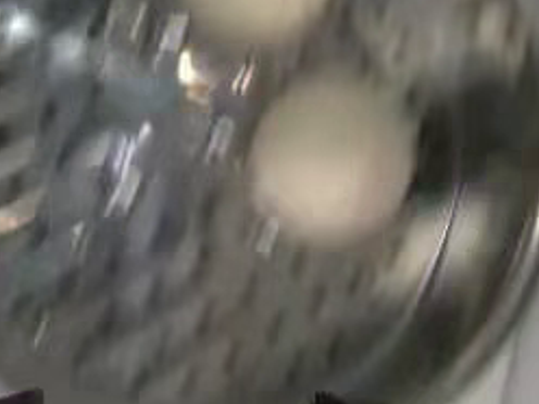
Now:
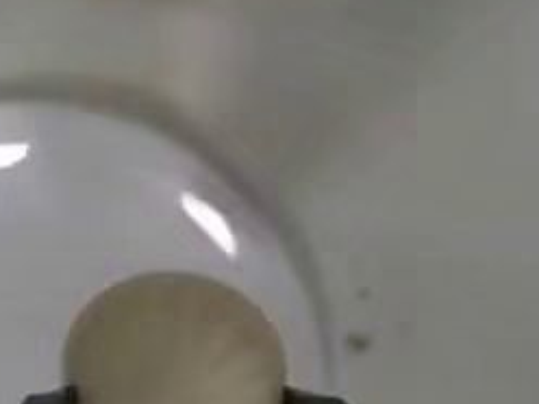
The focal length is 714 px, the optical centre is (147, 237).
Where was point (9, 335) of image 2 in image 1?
out of view
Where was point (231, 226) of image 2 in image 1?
out of view
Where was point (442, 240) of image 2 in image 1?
out of view
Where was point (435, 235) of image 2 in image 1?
out of view
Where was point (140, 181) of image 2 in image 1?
out of view
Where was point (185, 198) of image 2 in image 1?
out of view
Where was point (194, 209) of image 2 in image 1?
out of view
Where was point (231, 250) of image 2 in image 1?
out of view
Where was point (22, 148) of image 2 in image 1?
out of view
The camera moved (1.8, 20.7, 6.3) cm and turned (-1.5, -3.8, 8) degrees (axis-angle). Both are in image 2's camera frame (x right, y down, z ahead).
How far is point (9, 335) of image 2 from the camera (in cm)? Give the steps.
Same point in image 1: out of view, so can't triangulate
Depth by eye ≈ 39.3 cm
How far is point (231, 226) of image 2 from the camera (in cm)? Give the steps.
Same point in image 1: out of view, so can't triangulate
Depth by eye ≈ 40.2 cm
